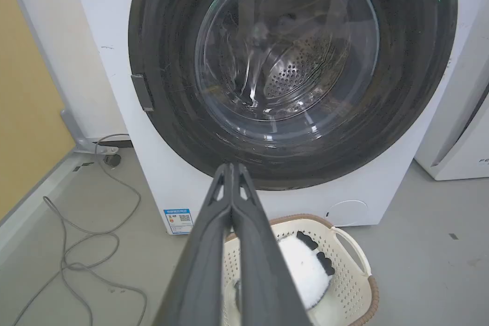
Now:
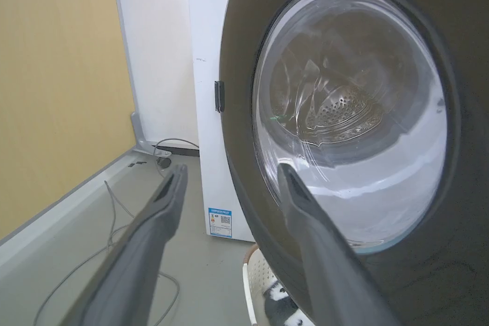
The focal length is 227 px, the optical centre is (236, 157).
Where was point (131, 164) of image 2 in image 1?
[76, 168]
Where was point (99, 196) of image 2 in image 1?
[41, 215]
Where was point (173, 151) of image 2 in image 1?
[120, 146]
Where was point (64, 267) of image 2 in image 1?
[17, 302]
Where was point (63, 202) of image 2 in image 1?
[1, 229]
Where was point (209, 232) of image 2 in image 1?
[171, 232]
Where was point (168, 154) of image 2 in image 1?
[115, 150]
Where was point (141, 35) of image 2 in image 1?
[49, 16]
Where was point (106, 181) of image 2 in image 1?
[46, 196]
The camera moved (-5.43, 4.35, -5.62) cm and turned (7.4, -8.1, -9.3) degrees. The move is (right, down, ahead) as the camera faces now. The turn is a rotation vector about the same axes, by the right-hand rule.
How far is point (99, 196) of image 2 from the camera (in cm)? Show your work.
Match in image 1: (41, 215)
Lens distortion: too large to triangulate
Estimated depth ≈ 95.6 cm
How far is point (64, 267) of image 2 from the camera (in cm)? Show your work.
Match in image 1: (17, 302)
Lens distortion: too large to triangulate
Estimated depth ≈ 65.6 cm
